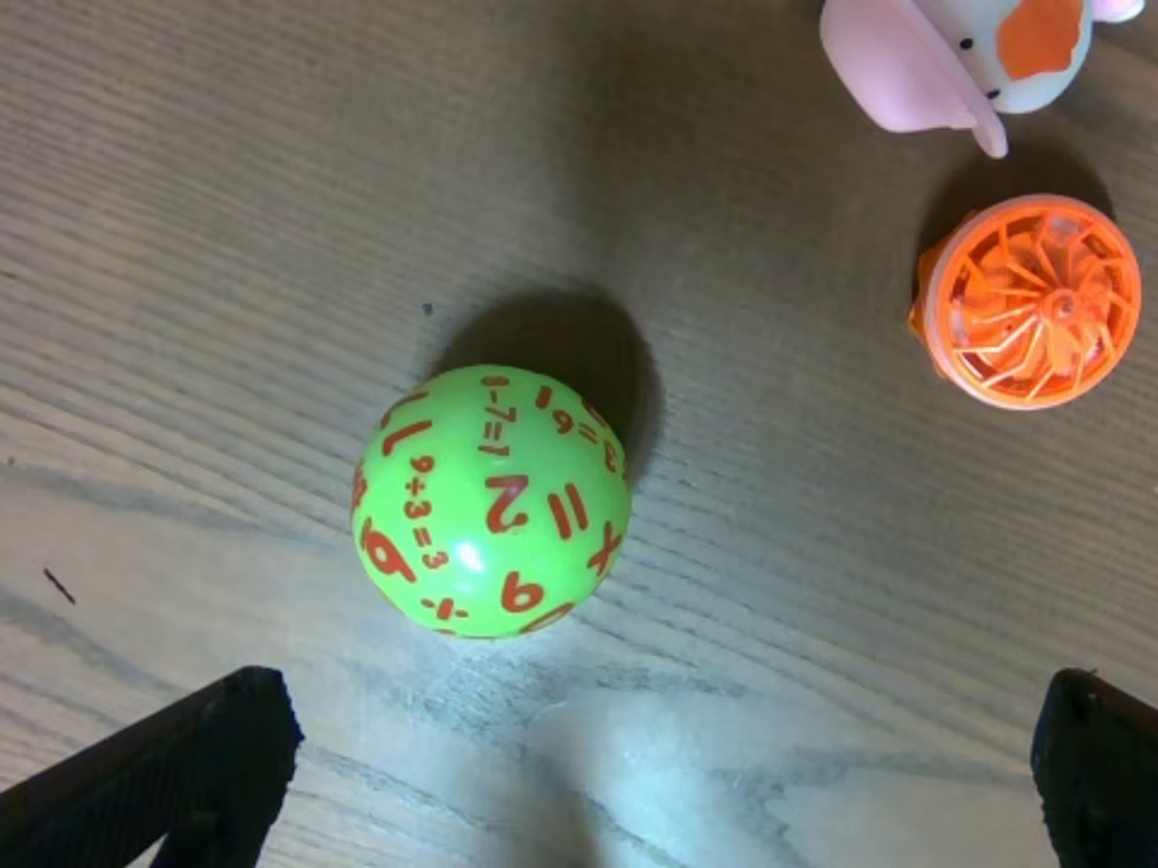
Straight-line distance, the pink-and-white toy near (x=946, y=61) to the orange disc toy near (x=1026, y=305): 6.0cm.
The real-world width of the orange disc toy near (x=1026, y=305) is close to 5.2cm.
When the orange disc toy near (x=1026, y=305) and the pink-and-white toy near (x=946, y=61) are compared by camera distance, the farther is the orange disc toy.
